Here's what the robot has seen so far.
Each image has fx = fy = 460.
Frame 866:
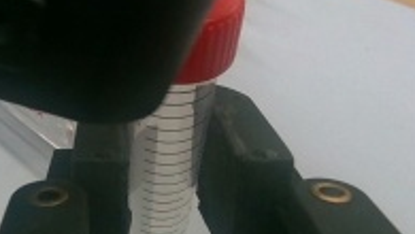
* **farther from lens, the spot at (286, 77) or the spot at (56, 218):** spot at (286, 77)
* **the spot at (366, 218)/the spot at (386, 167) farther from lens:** spot at (386, 167)
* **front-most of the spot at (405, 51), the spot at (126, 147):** spot at (126, 147)
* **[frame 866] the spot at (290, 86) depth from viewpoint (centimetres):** 29.9
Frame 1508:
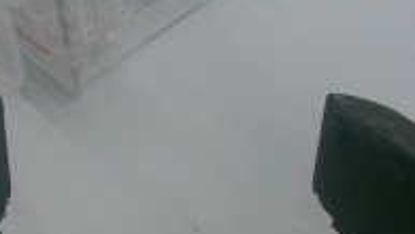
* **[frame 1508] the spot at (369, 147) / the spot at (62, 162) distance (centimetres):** 16.0
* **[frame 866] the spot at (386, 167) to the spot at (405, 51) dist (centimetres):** 11.0
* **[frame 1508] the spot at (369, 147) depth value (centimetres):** 9.0
